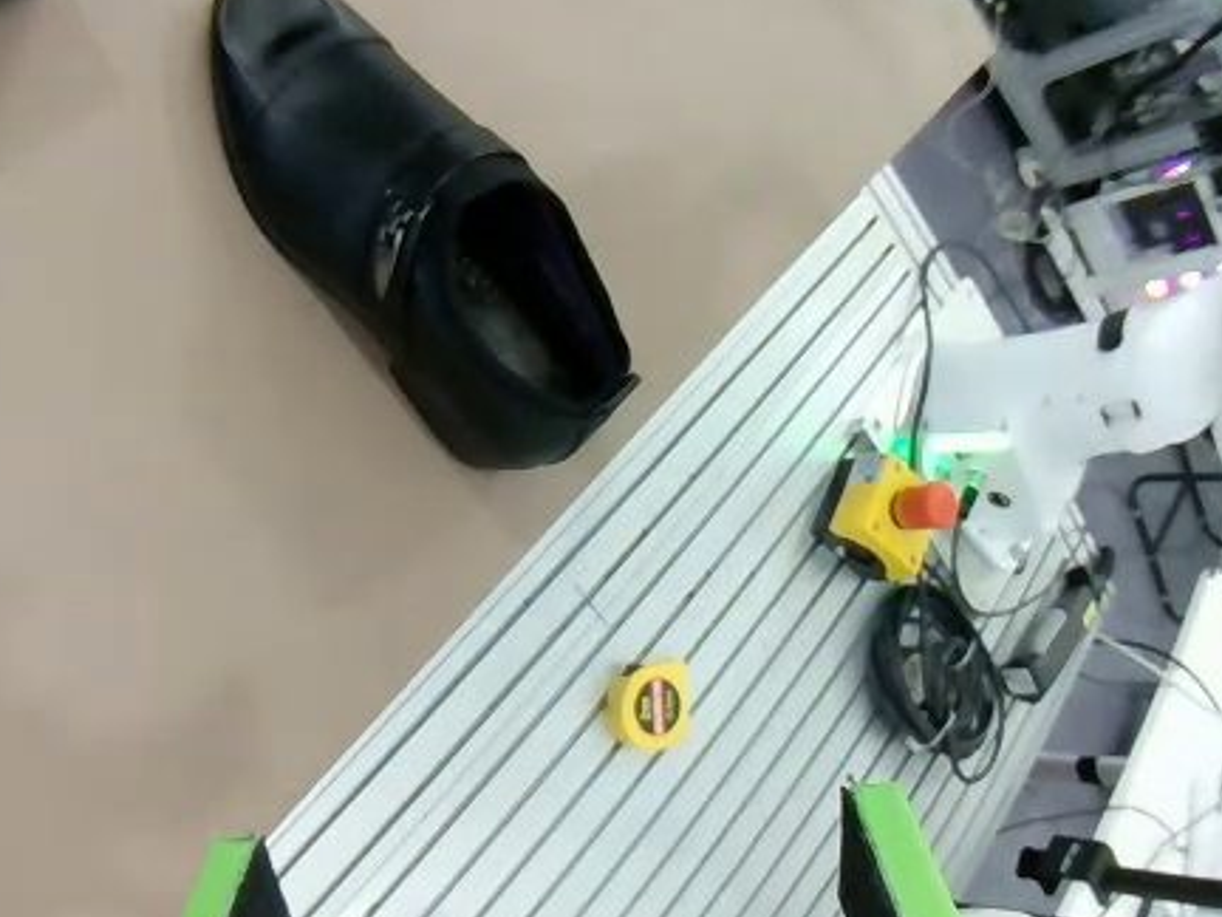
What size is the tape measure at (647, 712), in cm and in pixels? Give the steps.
Actual size ≈ 6.0 cm
Opposite edges: (647, 663), (647, 751)
Size in pixels = 751 − 663 = 88 px
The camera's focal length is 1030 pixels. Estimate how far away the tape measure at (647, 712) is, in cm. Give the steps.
Depth = focal length × actual size / size in pixels = 1030 × 6.0 / 88 = 70.2 cm
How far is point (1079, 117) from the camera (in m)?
2.289
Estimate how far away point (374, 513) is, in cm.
46.8
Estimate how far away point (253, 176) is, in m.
0.428
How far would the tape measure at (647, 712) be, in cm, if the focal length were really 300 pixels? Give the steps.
Depth = focal length × actual size / size in pixels = 300 × 6.0 / 88 = 20.5 cm
